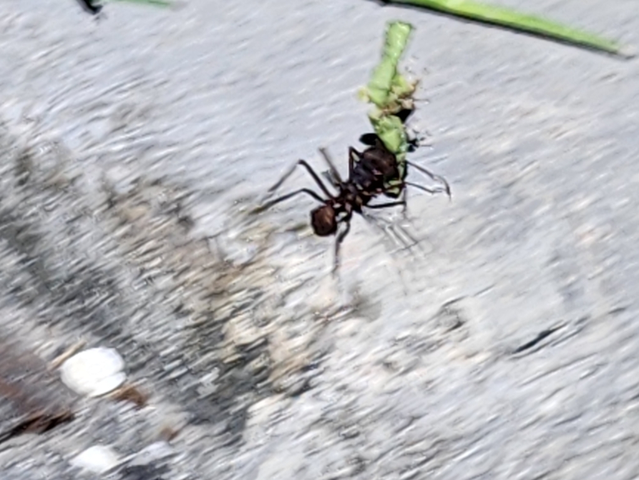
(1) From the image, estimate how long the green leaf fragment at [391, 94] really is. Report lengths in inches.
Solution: 0.5 inches.
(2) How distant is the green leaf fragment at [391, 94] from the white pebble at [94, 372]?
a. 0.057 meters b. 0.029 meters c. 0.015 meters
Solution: b
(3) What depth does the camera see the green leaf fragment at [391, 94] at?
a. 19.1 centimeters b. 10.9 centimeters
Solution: b
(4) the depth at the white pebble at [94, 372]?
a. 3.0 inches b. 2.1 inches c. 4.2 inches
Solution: c
